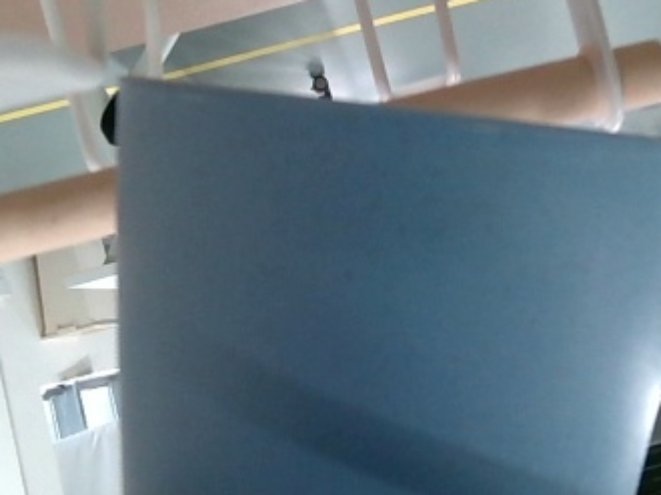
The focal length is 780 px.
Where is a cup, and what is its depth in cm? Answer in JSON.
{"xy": [381, 395], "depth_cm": 7.8}
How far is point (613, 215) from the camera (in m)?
0.08
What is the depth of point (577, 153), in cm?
7.5
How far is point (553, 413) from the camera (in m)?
0.08
